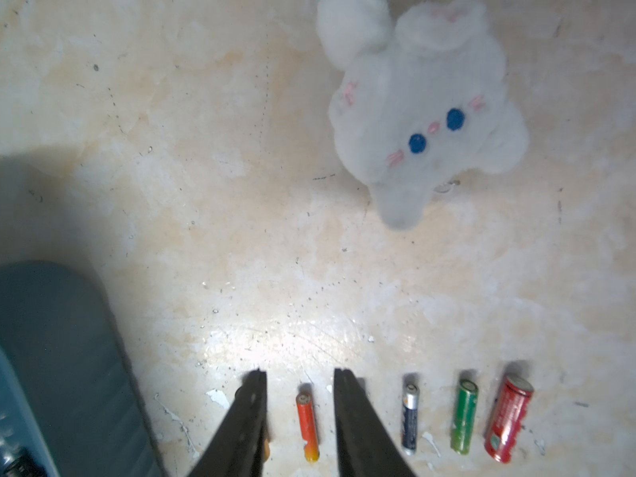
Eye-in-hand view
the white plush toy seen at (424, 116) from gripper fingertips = 10.5 cm
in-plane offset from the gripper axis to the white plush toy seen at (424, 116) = right by 4.8 cm, up by 8.0 cm
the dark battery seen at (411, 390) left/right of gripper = right
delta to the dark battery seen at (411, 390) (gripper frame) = right by 7.0 cm, down by 6.3 cm, forward by 4.5 cm
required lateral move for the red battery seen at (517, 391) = right
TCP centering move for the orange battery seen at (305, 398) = right by 0.7 cm, down by 7.8 cm
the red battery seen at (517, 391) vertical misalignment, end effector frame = down by 5.3 cm
